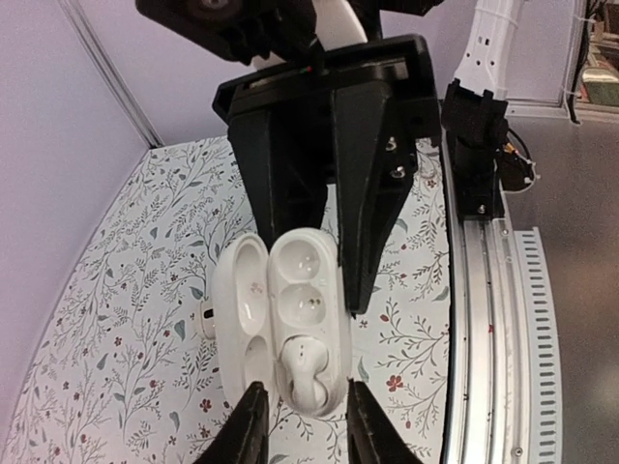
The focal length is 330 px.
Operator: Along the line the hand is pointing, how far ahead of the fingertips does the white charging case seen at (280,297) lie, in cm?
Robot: 2.4
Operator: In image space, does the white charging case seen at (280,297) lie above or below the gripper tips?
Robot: above
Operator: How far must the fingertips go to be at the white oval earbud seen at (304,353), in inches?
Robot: 0.5
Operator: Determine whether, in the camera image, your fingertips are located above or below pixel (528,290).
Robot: below
